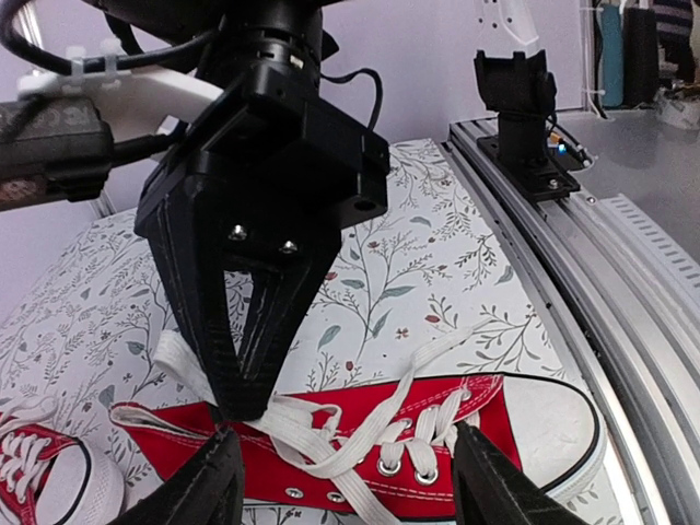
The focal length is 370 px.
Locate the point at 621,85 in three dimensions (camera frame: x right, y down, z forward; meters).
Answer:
(0.557, -0.347, 0.559)

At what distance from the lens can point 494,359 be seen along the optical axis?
0.23 metres

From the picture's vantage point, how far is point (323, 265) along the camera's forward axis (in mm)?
140

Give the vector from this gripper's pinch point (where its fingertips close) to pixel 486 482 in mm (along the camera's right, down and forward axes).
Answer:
(31, -1, -25)

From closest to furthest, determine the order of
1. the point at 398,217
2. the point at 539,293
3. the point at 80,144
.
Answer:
the point at 80,144
the point at 539,293
the point at 398,217

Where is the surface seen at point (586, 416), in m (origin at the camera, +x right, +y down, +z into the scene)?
(0.108, 0.072, 0.134)

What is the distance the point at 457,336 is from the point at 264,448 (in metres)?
0.15

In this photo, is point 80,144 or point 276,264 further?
point 276,264

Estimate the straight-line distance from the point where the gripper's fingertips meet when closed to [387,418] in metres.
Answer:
0.07

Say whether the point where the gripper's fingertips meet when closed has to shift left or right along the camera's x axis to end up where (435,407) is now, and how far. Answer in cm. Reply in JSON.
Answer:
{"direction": "right", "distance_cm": 4.3}

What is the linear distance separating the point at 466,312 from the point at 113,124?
0.25m

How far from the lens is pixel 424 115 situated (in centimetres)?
61.8

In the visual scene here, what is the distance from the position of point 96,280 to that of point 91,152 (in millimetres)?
456

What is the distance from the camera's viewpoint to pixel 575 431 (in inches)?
5.12

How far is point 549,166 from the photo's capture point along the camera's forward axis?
38.9cm

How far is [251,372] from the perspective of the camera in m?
0.12

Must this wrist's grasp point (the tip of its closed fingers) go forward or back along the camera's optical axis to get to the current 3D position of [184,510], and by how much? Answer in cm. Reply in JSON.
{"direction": "back", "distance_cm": 3.7}

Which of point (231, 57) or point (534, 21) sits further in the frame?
point (534, 21)

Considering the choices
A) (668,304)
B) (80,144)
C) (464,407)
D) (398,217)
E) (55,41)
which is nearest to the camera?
(80,144)

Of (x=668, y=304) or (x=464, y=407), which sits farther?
(x=668, y=304)

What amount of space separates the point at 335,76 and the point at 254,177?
54.0 cm

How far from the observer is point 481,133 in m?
0.56

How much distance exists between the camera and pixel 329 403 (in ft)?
0.59

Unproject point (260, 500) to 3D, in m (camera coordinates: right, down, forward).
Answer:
(-0.043, 0.121, 0.156)

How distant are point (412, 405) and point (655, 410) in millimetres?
155

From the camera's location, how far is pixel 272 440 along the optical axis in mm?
141

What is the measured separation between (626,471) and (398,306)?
205 mm
